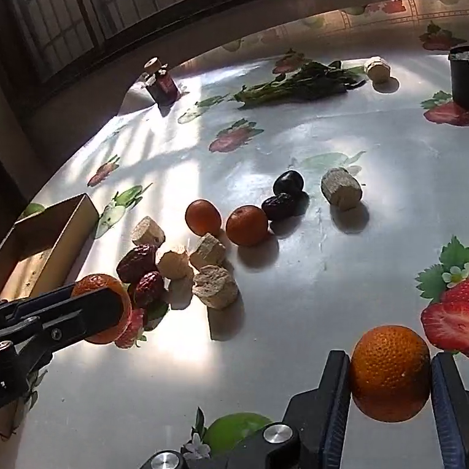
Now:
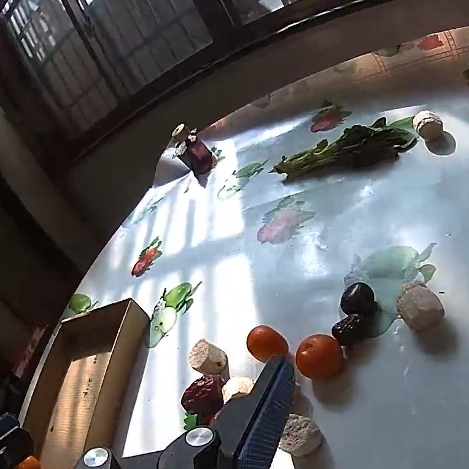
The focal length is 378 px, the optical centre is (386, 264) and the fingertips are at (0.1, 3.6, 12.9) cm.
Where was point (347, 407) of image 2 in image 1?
[266, 269]
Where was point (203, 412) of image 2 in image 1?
[135, 278]
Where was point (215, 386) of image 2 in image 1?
[150, 252]
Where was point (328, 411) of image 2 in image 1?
[247, 271]
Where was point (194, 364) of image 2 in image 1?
[134, 238]
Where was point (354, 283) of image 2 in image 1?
[288, 171]
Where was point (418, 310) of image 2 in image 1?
[338, 186]
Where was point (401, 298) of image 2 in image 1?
[325, 179]
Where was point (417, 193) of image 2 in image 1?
[357, 118]
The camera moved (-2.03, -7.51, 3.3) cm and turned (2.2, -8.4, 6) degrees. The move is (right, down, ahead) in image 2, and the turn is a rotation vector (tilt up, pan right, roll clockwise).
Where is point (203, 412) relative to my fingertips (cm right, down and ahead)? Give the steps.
Same point in image 1: (135, 278)
Lens distortion: too large to triangulate
Depth ≈ 26.1 cm
Right of the camera ≈ -14.7 cm
Down from the camera ≈ 11.9 cm
From the fingertips = (right, down, depth) − fingertips = (-14.7, 11.9, 26.1) − (0.1, 3.6, 12.9) = (-14.8, 8.3, 13.2) cm
If I closed now, would that point be between the fingertips? no
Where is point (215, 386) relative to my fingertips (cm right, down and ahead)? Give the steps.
Same point in image 1: (150, 252)
Lens distortion: too large to triangulate
Depth ≈ 26.0 cm
Right of the camera ≈ -13.2 cm
Down from the camera ≈ 9.4 cm
From the fingertips = (right, down, depth) − fingertips = (-13.2, 9.4, 26.0) − (0.1, 3.6, 12.9) = (-13.3, 5.8, 13.1) cm
If I closed now, would that point be between the fingertips? no
